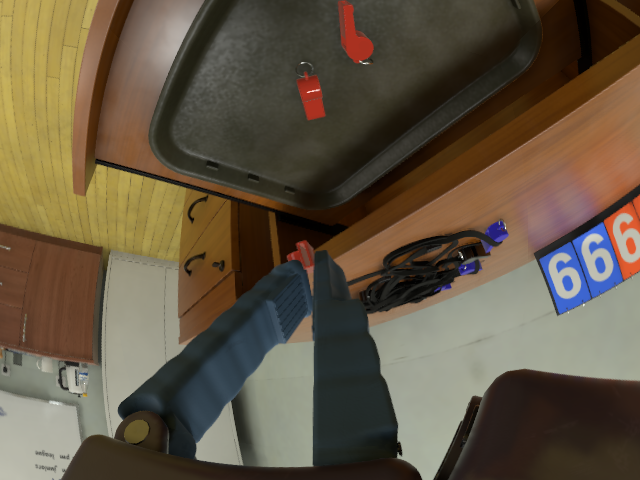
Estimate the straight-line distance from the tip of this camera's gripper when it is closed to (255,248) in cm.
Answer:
29.8

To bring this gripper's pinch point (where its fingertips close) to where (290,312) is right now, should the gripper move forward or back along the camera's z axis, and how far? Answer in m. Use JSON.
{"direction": "back", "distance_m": 0.042}

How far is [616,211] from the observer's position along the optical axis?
0.285m

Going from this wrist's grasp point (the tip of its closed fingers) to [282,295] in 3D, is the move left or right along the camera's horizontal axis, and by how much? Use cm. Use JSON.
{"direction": "left", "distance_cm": 1.8}

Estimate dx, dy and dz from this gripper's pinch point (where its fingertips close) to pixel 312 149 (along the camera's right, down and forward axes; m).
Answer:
(-0.006, -0.121, 0.079)

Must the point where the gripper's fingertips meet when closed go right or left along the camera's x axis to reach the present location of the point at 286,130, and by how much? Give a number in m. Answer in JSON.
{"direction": "left", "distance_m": 0.030}

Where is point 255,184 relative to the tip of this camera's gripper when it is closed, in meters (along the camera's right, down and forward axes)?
(-0.071, -0.087, 0.097)

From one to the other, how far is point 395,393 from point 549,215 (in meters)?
0.839

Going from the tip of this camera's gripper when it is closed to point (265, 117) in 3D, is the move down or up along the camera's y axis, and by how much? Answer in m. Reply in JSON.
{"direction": "up", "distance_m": 0.137}

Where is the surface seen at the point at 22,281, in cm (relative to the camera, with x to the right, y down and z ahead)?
(-185.0, 25.8, 87.6)

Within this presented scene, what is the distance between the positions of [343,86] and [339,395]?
0.746ft

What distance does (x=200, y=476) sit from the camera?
0.038 meters

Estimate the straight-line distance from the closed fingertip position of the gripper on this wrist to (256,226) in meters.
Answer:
0.326

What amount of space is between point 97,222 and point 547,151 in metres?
1.833

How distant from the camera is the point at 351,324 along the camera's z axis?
9.9cm

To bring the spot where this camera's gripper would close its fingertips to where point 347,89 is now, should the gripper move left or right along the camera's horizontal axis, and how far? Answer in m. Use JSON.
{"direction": "right", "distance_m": 0.027}

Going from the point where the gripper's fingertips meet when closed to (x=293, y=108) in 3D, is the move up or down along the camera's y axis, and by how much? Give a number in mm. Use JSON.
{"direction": "up", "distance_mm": 144}

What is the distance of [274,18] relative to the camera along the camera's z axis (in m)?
0.140

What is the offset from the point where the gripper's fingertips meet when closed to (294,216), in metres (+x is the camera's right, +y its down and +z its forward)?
(-0.035, -0.059, 0.192)

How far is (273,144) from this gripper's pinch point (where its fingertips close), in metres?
0.144
